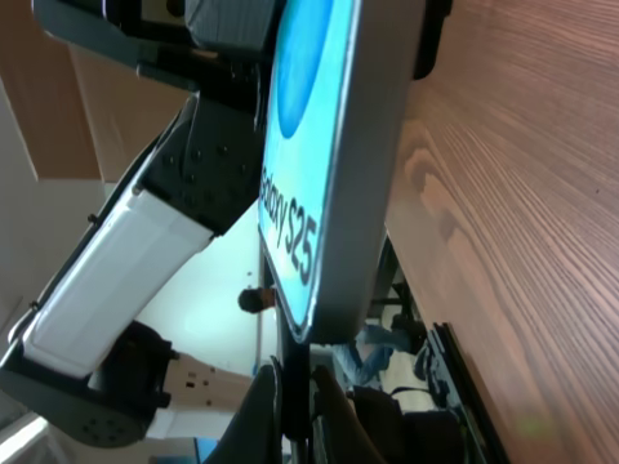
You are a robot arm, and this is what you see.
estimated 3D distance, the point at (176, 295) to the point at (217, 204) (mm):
3200
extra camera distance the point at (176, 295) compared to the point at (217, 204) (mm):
2999
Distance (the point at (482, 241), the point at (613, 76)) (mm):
214
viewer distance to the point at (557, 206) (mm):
362
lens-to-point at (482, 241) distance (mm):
481
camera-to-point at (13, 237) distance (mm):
2626
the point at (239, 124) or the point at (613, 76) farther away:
point at (613, 76)
